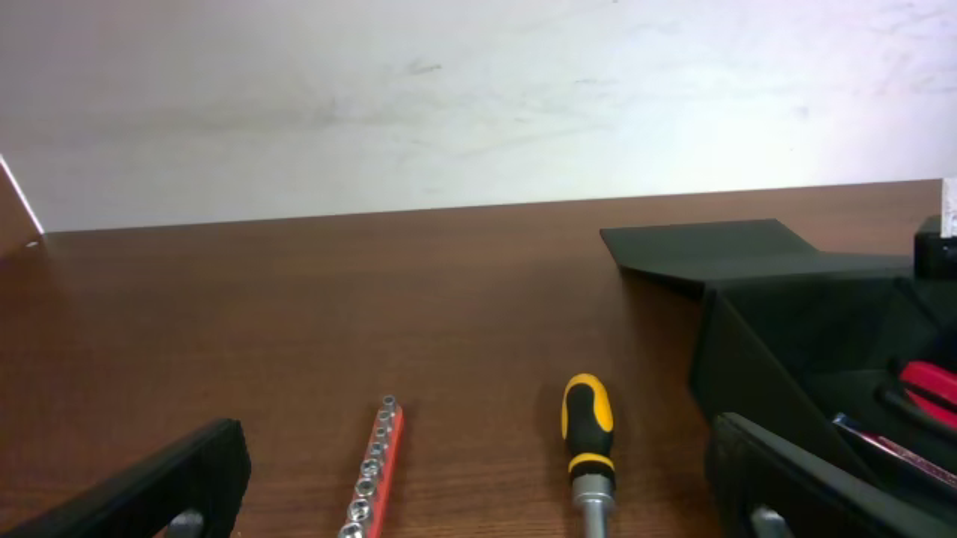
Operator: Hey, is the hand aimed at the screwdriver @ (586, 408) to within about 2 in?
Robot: nope
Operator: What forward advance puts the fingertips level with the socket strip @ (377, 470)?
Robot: 12.0 cm ahead.
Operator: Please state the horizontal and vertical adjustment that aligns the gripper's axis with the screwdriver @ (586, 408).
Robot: In gripper coordinates, pointing the fingers straight at the screwdriver @ (586, 408) calls for a shift of 6.4 cm to the right and 12.8 cm down.
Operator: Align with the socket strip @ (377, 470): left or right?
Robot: Left, I think.
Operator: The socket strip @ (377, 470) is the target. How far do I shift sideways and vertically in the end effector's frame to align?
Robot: Go 5.6 cm to the left and 14.4 cm down.
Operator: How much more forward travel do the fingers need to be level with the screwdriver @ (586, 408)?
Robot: 15.2 cm along the approach axis.
